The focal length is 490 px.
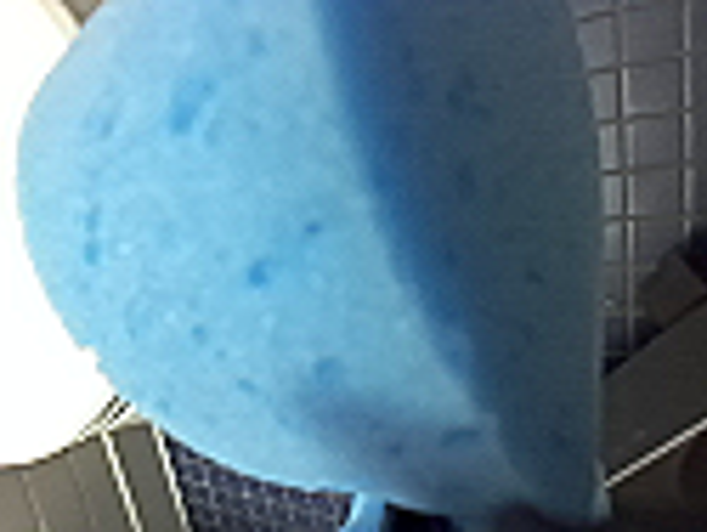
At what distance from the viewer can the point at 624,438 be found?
33.2 cm

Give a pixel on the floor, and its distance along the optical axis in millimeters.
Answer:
(692,144), 480 millimeters

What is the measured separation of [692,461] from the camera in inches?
11.50

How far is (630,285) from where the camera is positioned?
0.54m

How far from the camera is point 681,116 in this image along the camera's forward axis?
0.48 meters

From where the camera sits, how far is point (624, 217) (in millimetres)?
529

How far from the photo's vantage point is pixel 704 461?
0.949ft

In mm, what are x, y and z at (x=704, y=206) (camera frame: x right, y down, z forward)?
(353, -60, 490)

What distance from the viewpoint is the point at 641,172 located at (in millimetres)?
508

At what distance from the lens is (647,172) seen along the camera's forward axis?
50.5 cm

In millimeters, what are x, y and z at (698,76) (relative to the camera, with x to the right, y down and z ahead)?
(327, -180, 462)
